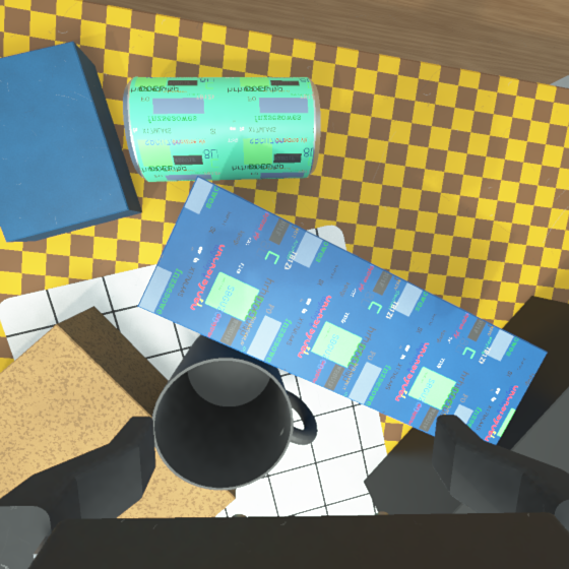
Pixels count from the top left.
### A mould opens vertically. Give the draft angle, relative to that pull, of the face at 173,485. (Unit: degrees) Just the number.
90

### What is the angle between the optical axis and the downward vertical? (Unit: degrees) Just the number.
10

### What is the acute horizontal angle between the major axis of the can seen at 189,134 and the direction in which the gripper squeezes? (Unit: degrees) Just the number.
3

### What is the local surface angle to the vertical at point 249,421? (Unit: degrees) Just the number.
3

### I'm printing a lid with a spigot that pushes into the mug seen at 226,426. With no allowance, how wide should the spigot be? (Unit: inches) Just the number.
3

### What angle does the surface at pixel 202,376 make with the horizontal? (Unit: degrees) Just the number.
0

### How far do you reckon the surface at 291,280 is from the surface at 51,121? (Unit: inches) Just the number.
8

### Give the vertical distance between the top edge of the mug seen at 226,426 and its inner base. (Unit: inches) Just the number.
4

